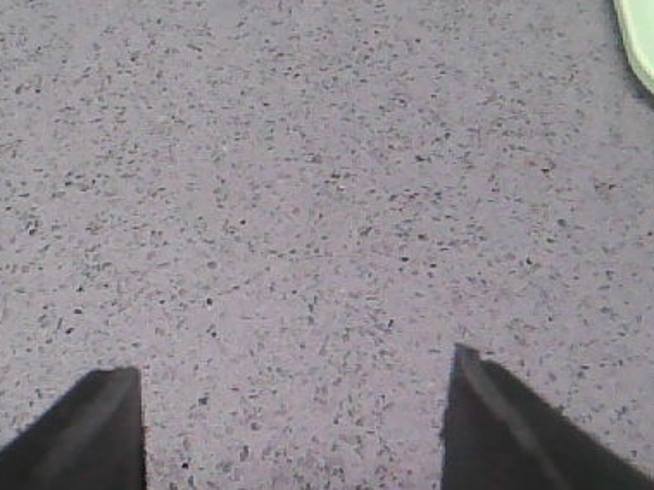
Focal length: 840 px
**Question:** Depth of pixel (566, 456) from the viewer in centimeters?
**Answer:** 9.1 cm

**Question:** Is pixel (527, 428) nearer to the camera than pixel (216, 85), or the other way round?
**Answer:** Pixel (527, 428)

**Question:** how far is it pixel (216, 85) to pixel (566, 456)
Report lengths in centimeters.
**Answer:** 24.7 cm

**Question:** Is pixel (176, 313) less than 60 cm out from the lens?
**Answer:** Yes

